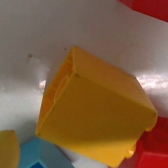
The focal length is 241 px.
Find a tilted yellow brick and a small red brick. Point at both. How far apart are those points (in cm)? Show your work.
Tilted yellow brick: pixel (93, 111), depth: about 9.1 cm
Small red brick: pixel (154, 165), depth: about 10.4 cm
Difference in the image plane: about 3.8 cm
Depth difference = 10.4 - 9.1 = 1.3 cm
Distance = sqrt(difference in the image plane^2 + depth difference^2) = sqrt(3.8^2 + 1.3^2) = 4.0 cm
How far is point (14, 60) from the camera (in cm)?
11.4
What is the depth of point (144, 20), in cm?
11.5
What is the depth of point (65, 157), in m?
0.132
